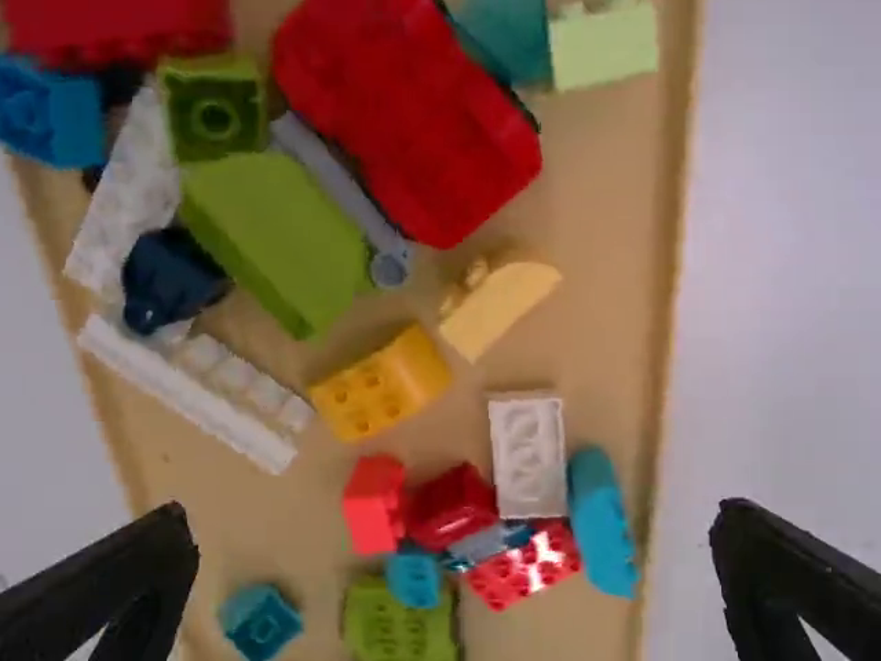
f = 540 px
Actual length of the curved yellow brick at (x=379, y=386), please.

The estimate for the length of the curved yellow brick at (x=379, y=386) is 0.060 meters.

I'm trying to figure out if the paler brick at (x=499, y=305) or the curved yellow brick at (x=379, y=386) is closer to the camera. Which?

Of the paler brick at (x=499, y=305) and the curved yellow brick at (x=379, y=386), the one in front from the camera's view is the paler brick.

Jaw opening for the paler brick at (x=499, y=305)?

The real width of the paler brick at (x=499, y=305) is roughly 0.020 meters.

